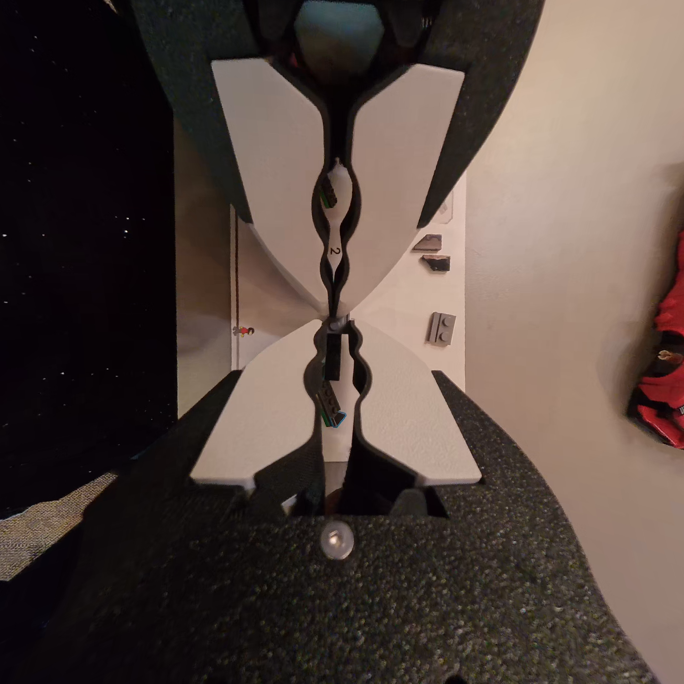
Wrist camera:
> Okay, the spot at (280, 511) versus the grey two-stud plate @ (442, 328): which one's closer to the camera? Use a full sentence.
The nearer to the camera, of the spot at (280, 511) and the grey two-stud plate @ (442, 328), is the spot at (280, 511).
> Quick one: depth of the spot at (8, 478)? Use a full sentence.
From where the picture was taken, the spot at (8, 478) is about 20.1 centimeters away.
> In this picture, how far from the camera is the spot at (79, 378)? Use a full sentence.
The picture puts the spot at (79, 378) at a depth of 17.4 centimeters.
> Range to the spot at (643, 471)? Use a full sentence.
The scene depth at the spot at (643, 471) is 16.1 centimeters.
> distance from the grey two-stud plate @ (442, 328) to the spot at (280, 511)? Use a full sentence.
The real-world distance between the grey two-stud plate @ (442, 328) and the spot at (280, 511) is approximately 12.5 centimeters.
> Compute the norm of the vector from the spot at (8, 478) to the spot at (423, 103). Use a full sentence.
distance from the spot at (8, 478) to the spot at (423, 103) is roughly 32.6 centimeters
> Can you estimate how far the spot at (79, 378) is from the spot at (245, 453)? Reply in plain English.
Straight-line distance, the spot at (245, 453) to the spot at (79, 378): 17.2 centimeters.
> please estimate depth for the spot at (245, 453)
Use a full sentence.
The spot at (245, 453) is at a depth of 6.8 centimeters.
